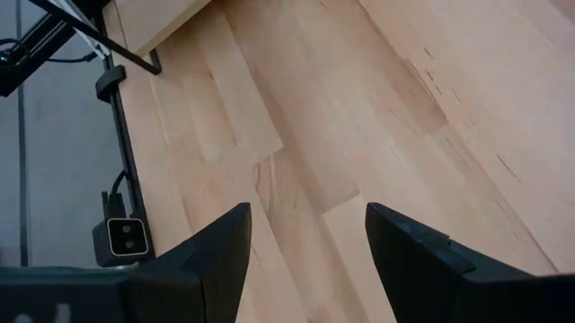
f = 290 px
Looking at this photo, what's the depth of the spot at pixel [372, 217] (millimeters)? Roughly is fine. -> 101 mm
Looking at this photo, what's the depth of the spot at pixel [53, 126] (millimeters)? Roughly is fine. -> 1968 mm
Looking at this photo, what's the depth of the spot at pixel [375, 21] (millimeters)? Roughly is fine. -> 292 mm
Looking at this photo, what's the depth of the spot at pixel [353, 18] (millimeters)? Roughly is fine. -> 302 mm
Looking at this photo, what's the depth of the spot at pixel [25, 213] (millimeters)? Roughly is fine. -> 1867 mm
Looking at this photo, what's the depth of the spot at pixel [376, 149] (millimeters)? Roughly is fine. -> 263 mm
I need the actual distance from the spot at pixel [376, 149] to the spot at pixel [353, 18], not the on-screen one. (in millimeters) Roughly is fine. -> 144 mm
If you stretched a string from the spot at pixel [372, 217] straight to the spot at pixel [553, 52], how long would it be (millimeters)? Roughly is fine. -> 241 mm
